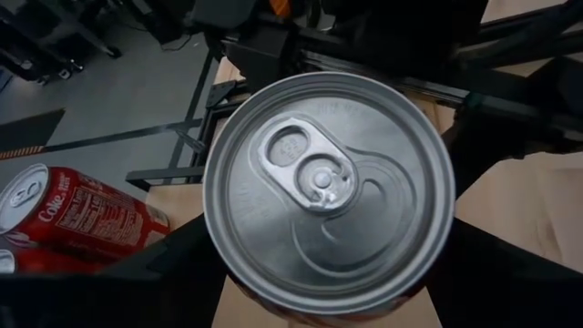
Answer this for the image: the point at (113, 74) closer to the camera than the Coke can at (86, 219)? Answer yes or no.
no

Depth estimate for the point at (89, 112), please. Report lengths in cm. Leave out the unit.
260

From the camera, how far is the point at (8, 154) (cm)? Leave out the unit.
278

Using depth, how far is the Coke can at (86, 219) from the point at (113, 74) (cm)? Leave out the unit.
315

